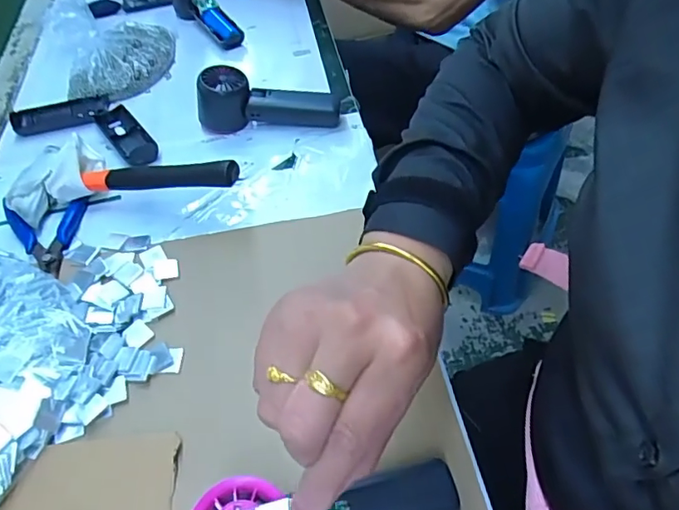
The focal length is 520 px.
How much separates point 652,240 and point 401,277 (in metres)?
0.12

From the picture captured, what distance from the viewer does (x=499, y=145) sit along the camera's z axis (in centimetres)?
35.4

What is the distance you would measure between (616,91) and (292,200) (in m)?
0.32

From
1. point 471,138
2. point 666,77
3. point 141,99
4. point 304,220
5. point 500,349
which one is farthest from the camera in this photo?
point 500,349

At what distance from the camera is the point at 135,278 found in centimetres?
45.1

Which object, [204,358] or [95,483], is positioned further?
[204,358]

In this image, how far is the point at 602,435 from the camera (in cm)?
24.6

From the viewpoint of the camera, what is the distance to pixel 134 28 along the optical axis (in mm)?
679

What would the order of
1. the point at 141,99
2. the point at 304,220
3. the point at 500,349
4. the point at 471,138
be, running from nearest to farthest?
the point at 471,138
the point at 304,220
the point at 141,99
the point at 500,349

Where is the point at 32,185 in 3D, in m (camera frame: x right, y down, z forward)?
(-0.295, -0.067, 0.500)

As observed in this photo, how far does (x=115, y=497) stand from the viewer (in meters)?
0.35

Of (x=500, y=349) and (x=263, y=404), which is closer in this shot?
(x=263, y=404)

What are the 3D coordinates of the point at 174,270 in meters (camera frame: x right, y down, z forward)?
(-0.145, 0.014, 0.460)

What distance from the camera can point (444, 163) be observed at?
0.33m

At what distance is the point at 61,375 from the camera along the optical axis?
0.38 metres

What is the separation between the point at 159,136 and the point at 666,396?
0.54m

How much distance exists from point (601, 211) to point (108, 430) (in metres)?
0.35

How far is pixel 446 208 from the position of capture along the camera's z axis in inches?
12.33

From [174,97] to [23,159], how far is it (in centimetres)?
18.4

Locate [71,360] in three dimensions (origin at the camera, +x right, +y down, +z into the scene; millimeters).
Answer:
(-197, 77, 385)

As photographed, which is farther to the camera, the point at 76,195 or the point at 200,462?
the point at 76,195

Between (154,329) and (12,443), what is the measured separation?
0.12 metres

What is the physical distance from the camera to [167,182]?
1.556 feet
